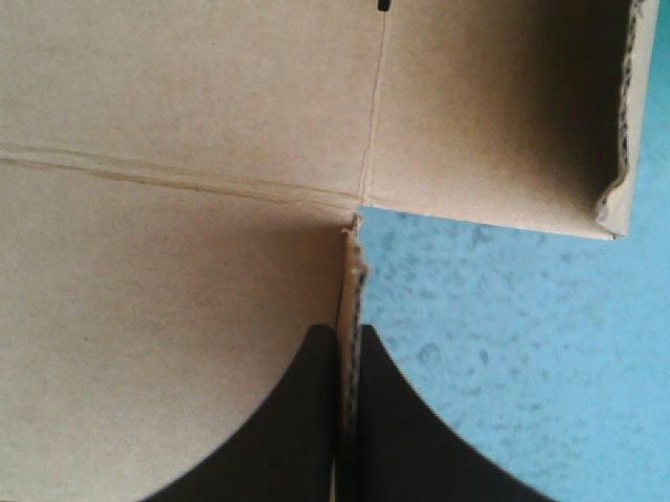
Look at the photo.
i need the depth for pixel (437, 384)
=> It's 0.193 meters away.
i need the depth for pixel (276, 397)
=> It's 0.087 meters away.
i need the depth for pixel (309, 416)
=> It's 0.081 meters away.
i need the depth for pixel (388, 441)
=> It's 0.073 meters away.
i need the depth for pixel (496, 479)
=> It's 0.064 meters away.
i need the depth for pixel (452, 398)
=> It's 0.196 meters away.
